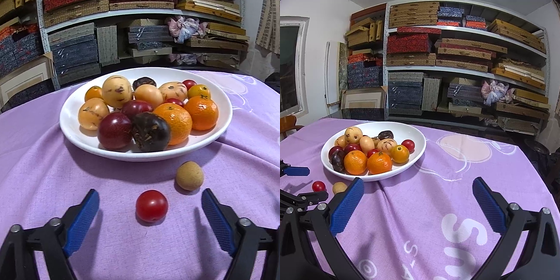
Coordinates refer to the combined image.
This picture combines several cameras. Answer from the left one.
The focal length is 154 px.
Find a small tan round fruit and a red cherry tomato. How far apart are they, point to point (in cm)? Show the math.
Small tan round fruit: at (189, 175), depth ≈ 13.4 cm
Red cherry tomato: at (151, 205), depth ≈ 11.4 cm
Gap in the image plane ≈ 4.0 cm
Depth gap = 13.4 - 11.4 = 2.0 cm
Distance = sqrt(gap in the image plane^2 + depth gap^2) = sqrt(4.0^2 + 2.0^2) = 4.5 cm
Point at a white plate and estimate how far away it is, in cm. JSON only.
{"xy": [70, 126], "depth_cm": 18.1}
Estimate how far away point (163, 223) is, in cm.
12.4
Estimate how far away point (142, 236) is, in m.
0.116
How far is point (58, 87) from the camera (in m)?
1.120
